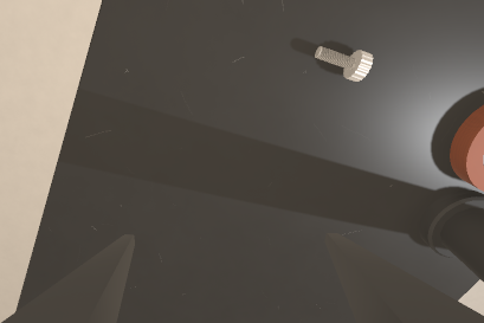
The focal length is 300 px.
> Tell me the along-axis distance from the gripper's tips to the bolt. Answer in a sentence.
Looking down the gripper's axis, the fingertips are behind the bolt by 0.178 m.
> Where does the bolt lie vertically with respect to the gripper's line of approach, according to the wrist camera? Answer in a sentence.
Measured in the wrist cam image, the bolt's vertical distance from the end effector's aim line is 0.068 m up.
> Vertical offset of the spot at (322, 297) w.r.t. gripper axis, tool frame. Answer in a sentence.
The up/down offset of the spot at (322, 297) from the tool axis, in the end effector's frame, is 0.258 m down.
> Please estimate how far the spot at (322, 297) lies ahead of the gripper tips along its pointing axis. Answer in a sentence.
Ignoring sideways offset, the spot at (322, 297) is ahead of the fingertips along the approach axis by 0.188 m.
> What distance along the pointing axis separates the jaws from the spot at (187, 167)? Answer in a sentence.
The approach depth from the fingertips to the spot at (187, 167) is about 0.193 m.
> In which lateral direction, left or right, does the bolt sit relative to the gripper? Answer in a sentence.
To center on the bolt, the arm must translate right.
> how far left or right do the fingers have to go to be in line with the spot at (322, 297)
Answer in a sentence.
The left/right displacement of the spot at (322, 297) relative to the tool tip is 0.155 m to the right.
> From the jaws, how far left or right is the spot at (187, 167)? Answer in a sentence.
Lining my fingers up with the spot at (187, 167) takes a sideways move of 0.035 m to the left.
